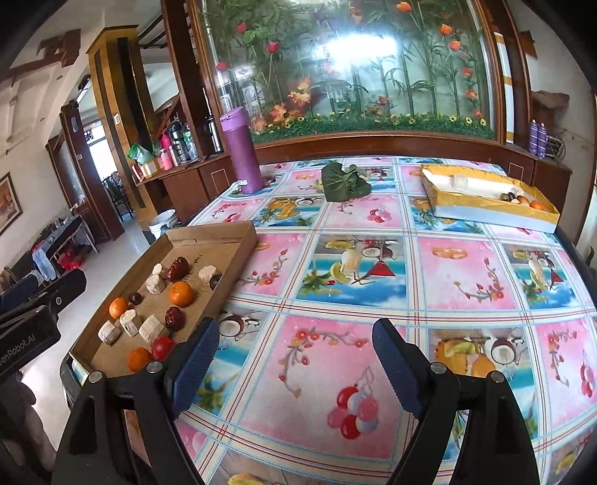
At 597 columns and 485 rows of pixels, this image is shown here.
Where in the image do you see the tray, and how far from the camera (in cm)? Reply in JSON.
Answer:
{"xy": [209, 239], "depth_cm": 39.3}

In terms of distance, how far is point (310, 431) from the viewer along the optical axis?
139mm

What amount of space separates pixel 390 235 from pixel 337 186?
0.167 meters

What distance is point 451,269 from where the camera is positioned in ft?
0.776

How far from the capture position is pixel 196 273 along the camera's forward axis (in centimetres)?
32.9

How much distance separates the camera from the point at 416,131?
1.028 m

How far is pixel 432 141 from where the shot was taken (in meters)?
0.996

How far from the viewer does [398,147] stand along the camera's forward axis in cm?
109.6

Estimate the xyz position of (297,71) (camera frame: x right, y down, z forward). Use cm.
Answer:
(1.5, -110.6, 103.0)

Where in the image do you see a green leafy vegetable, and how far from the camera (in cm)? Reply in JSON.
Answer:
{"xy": [345, 183], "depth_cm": 43.4}

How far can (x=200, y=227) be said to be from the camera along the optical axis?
15.12 inches

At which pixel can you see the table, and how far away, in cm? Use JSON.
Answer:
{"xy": [355, 280], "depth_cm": 26.2}

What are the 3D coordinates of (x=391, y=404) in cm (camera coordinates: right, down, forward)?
(7.7, 11.7, 14.3)

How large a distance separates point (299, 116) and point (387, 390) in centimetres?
145.1

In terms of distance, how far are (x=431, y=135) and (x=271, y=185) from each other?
1.032m

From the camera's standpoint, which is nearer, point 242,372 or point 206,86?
point 242,372

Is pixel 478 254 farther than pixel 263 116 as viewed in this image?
No

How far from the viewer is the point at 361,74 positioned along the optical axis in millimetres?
967

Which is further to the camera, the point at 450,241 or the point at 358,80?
the point at 358,80

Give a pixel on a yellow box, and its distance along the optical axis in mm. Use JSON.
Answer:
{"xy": [485, 209], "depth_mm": 270}

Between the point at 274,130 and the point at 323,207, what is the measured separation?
3.784 ft
